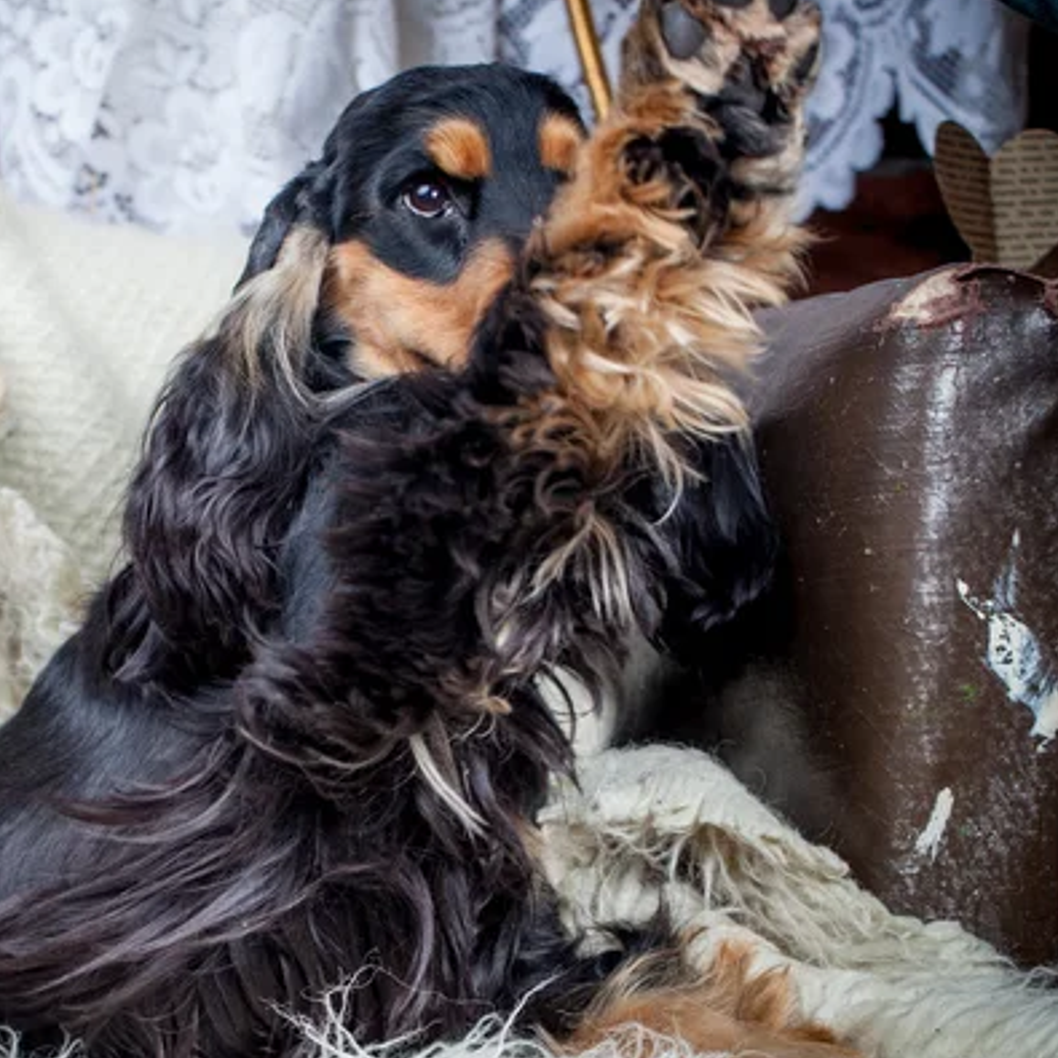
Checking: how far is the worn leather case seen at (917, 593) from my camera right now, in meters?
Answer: It's about 1.004 meters away.
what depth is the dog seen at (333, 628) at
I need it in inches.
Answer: It's roughly 36.3 inches from the lens.
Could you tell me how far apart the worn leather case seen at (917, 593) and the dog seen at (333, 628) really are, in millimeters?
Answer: I get 260 millimeters.
